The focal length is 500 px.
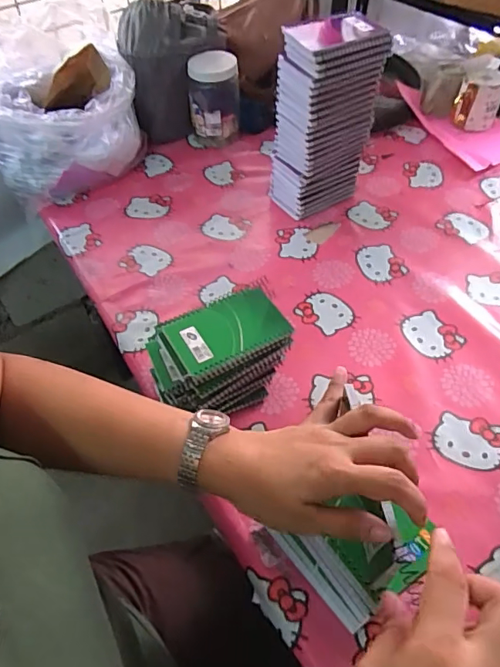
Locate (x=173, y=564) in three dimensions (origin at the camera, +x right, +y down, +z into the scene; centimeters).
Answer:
(-8.9, 25.9, 55.2)

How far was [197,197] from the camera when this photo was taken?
37.15 inches

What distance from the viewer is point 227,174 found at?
973 millimetres

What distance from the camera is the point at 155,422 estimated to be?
0.377 metres

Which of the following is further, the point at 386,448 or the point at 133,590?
the point at 133,590

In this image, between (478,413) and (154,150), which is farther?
(154,150)

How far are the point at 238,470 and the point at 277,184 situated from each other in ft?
2.119

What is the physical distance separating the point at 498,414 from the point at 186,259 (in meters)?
0.515

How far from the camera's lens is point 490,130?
41.68 inches

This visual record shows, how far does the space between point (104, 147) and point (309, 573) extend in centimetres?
78.5

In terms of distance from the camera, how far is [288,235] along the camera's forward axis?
86.2cm

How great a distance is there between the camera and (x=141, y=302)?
2.505 feet

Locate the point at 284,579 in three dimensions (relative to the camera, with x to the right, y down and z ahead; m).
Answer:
(0.033, 0.254, 0.516)

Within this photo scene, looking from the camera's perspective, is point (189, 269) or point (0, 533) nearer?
point (0, 533)

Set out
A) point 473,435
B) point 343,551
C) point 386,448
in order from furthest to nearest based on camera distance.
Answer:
point 473,435
point 343,551
point 386,448

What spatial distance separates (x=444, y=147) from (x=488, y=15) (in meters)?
0.276

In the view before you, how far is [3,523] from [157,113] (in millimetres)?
911

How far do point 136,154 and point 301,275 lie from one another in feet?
1.398

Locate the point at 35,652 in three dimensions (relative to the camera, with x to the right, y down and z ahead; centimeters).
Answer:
(-10.5, 15.5, 23.4)

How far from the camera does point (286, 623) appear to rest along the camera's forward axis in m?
0.493

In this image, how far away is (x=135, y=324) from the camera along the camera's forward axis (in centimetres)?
74.2

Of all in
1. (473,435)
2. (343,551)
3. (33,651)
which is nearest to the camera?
(33,651)

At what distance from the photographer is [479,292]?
0.777 m
